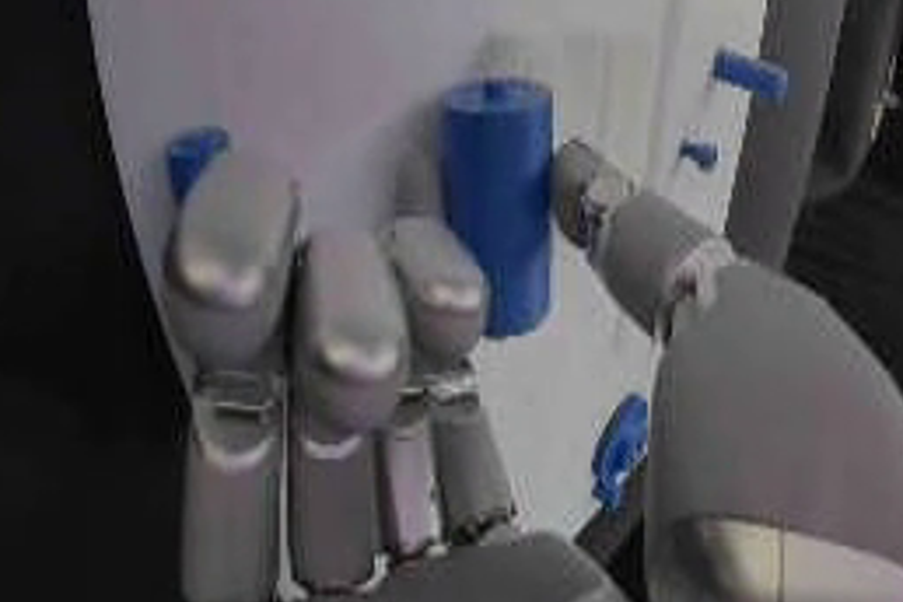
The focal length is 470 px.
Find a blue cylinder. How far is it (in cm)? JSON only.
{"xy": [498, 134], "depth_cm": 12.9}
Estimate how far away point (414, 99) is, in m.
0.131
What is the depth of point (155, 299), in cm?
9.5
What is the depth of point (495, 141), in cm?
13.0
